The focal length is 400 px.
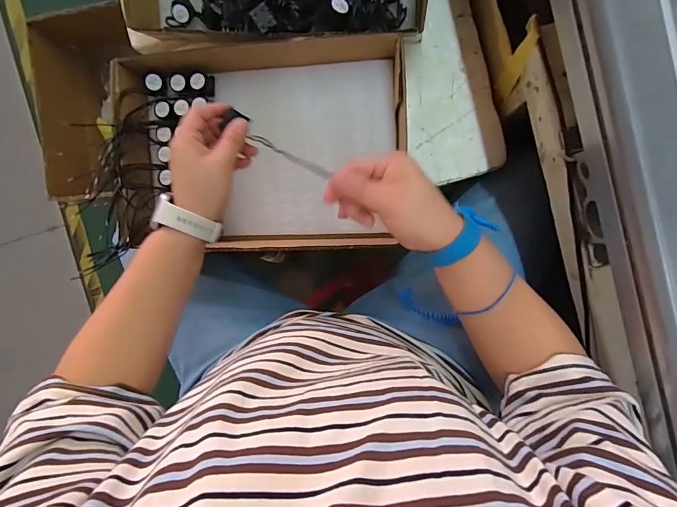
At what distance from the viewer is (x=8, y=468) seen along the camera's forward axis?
25.7 centimetres

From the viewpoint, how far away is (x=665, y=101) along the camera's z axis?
10.69 inches

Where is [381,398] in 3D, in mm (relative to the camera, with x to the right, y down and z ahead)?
(29, 99, 269)

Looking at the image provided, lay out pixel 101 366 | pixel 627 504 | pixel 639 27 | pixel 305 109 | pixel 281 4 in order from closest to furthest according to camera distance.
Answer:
1. pixel 627 504
2. pixel 639 27
3. pixel 101 366
4. pixel 281 4
5. pixel 305 109

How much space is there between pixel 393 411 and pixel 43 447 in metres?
0.239

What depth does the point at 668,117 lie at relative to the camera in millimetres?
272

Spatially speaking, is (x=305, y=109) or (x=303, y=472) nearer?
(x=303, y=472)

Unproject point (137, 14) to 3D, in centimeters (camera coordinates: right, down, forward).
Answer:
(-24.6, -29.2, 47.9)

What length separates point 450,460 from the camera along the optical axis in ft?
0.752

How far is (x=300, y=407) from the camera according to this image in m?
0.262

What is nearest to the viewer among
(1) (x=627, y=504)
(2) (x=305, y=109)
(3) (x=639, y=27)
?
(1) (x=627, y=504)

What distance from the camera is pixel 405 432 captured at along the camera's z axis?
9.61 inches

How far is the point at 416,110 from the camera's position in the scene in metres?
0.518

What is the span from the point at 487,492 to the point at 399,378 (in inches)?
3.54

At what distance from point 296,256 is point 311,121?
532mm

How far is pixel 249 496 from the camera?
20.7 cm

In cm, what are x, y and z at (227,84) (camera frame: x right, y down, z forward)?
(-15.0, -22.7, 52.9)

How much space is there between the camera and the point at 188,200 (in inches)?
14.41

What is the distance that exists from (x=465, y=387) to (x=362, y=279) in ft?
1.561

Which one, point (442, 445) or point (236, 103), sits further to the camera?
point (236, 103)

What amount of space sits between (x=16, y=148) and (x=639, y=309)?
5.381ft

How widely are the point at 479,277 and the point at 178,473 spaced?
268 millimetres

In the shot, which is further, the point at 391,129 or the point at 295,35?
the point at 391,129
